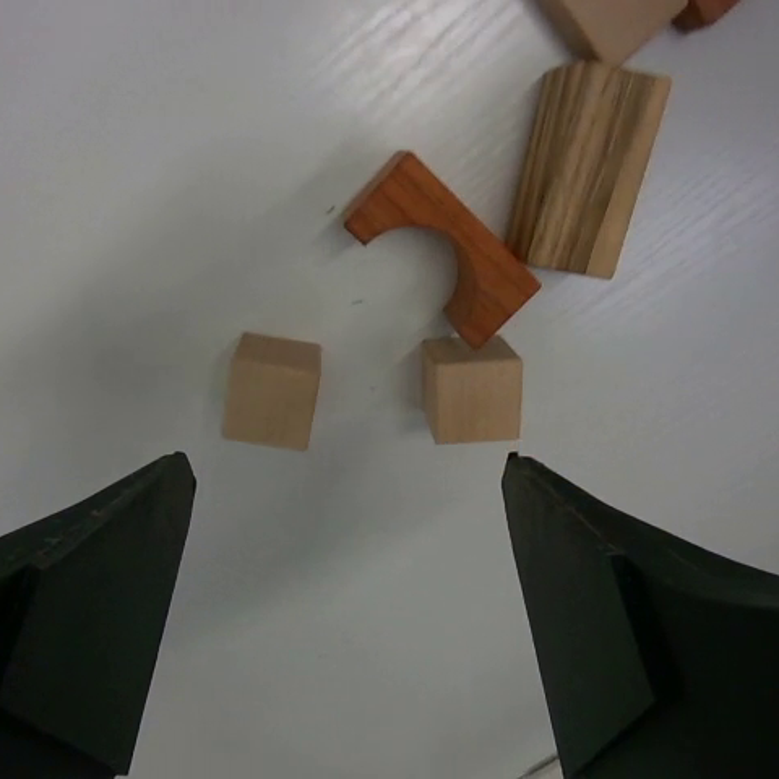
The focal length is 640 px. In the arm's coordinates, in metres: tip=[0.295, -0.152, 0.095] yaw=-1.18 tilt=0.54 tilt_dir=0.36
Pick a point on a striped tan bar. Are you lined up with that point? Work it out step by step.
Striped tan bar: at (586, 167)
Where the gripper would land: (348, 359)
Error right in the image ≈ 0.072 m
Error up in the image ≈ 0.068 m
Image right, in the arm's axes = (cos(yaw), sin(yaw)) = (cos(-1.18), sin(-1.18)) = (0.381, -0.925)
Image up, in the arm's axes = (-sin(yaw), cos(yaw)) = (0.925, 0.381)
Move = error right * image right + error up * image up = 0.072 * (0.381, -0.925) + 0.068 * (0.925, 0.381) = (0.090, -0.041) m
Goal = tip + move = (0.295, -0.152) + (0.090, -0.041) = (0.385, -0.193) m
Distance to move = sqrt(0.090^2 + (-0.041)^2) = 0.099 m
Lined up (within 0.02 m)? 0.099 >= 0.02, so no
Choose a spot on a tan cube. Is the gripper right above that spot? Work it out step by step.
Tan cube: at (273, 390)
Where the gripper would land: (348, 359)
Error right in the image ≈ -0.025 m
Error up in the image ≈ -0.003 m
Image right, in the arm's axes = (cos(yaw), sin(yaw)) = (cos(-1.18), sin(-1.18)) = (0.381, -0.925)
Image up, in the arm's axes = (-sin(yaw), cos(yaw)) = (0.925, 0.381)
Move = error right * image right + error up * image up = -0.025 * (0.381, -0.925) + (-0.003) * (0.925, 0.381) = (-0.012, 0.022) m
Goal = tip + move = (0.295, -0.152) + (-0.012, 0.022) = (0.283, -0.130) m
Distance to move = sqrt((-0.012)^2 + 0.022^2) = 0.025 m
Lined up (within 0.02 m)? 0.025 >= 0.02, so no
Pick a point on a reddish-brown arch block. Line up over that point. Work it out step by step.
Reddish-brown arch block: at (458, 234)
Where the gripper would land: (348, 359)
Error right in the image ≈ 0.034 m
Error up in the image ≈ 0.048 m
Image right, in the arm's axes = (cos(yaw), sin(yaw)) = (cos(-1.18), sin(-1.18)) = (0.381, -0.925)
Image up, in the arm's axes = (-sin(yaw), cos(yaw)) = (0.925, 0.381)
Move = error right * image right + error up * image up = 0.034 * (0.381, -0.925) + 0.048 * (0.925, 0.381) = (0.057, -0.013) m
Goal = tip + move = (0.295, -0.152) + (0.057, -0.013) = (0.352, -0.165) m
Distance to move = sqrt(0.057^2 + (-0.013)^2) = 0.058 m
Lined up before moving (within 0.02 m)? 0.058 >= 0.02, so no
